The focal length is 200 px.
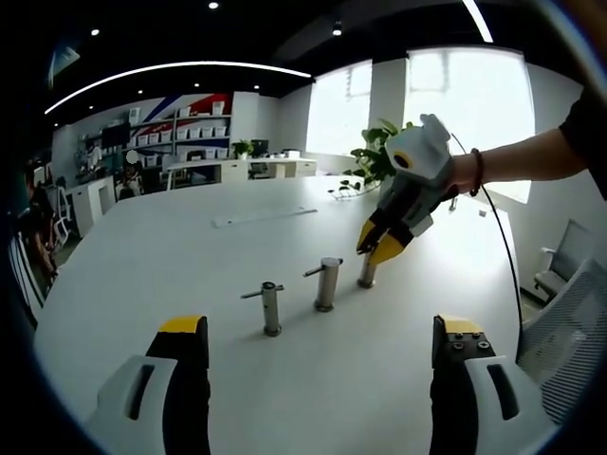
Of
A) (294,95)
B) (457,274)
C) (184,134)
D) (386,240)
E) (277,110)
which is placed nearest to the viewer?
(386,240)

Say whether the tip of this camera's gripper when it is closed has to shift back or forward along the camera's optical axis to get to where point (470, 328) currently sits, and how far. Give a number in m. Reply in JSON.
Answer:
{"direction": "back", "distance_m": 0.041}

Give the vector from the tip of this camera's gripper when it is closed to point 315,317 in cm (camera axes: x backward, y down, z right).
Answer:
(-10.0, 3.9, -0.4)

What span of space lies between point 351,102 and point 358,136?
70.4 cm

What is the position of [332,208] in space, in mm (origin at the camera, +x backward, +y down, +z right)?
(-630, -74, 52)

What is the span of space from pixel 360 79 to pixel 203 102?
3.774 metres

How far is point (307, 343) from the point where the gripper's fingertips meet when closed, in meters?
0.083

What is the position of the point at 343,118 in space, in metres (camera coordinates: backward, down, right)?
(-3.229, -2.064, 0.505)

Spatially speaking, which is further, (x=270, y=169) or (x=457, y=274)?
(x=270, y=169)

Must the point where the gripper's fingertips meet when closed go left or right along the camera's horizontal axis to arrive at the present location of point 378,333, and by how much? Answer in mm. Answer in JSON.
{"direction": "right", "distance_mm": 66}

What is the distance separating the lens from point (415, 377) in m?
0.136

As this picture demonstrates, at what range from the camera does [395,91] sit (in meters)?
2.183

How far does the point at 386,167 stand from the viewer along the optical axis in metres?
0.725

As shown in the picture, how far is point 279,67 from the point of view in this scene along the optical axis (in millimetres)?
2919

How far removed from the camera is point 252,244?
0.365 meters

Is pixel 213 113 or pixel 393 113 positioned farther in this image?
pixel 213 113

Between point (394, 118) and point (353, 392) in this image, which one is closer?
point (353, 392)

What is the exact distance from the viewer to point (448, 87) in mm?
1582

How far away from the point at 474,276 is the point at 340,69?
13.738 ft

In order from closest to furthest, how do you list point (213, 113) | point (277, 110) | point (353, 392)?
point (353, 392) < point (213, 113) < point (277, 110)

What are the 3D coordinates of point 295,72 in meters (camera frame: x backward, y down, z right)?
(-3.169, -3.262, -0.422)

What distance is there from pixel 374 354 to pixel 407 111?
2.891m

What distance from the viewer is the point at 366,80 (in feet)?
8.591

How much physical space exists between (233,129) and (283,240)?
16.551 feet

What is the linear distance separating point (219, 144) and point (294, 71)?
244.1cm

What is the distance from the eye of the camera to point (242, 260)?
311 mm

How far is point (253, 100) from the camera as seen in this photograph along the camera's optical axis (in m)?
4.302
